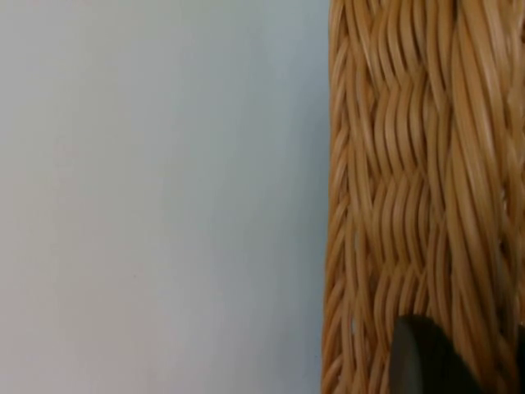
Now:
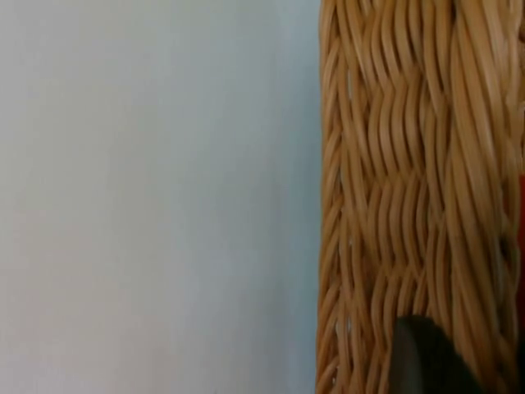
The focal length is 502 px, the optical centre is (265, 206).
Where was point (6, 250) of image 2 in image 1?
[46, 299]
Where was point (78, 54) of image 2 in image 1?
[115, 121]
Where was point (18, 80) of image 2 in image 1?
[62, 145]
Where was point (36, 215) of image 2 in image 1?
[74, 266]
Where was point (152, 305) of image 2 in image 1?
[175, 351]
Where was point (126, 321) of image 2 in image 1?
[151, 366]
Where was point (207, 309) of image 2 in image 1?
[228, 356]
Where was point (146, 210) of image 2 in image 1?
[172, 261]
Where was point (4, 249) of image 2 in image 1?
[44, 298]
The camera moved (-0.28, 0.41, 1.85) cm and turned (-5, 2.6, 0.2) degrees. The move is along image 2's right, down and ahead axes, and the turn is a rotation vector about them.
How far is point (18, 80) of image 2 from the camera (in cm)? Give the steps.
In image 1: (62, 145)
Lens distortion: small
Without the rotation = (62, 145) rotated by (5, -2.6, -0.2) degrees = (31, 99)
Disparity in y = 99 - 80 = 19 px
Pixels from centre = 99 - 206 = -107 px
Depth = (focal length · move down - pixels from centre · move ahead) / disparity = (502 · 0.41 - (-107) · 1.85) / 19 = (205.82 - (-197.95)) / 19 = 403.77 / 19 = 21.3 cm
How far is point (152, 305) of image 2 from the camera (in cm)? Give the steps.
In image 1: (175, 351)
Lens distortion: small
Without the rotation = (175, 351) rotated by (5, -2.6, -0.2) degrees = (154, 306)
Disparity in x = 154 - 152 = 2 px, too small to triangulate
Depth ≈ 24.9 cm
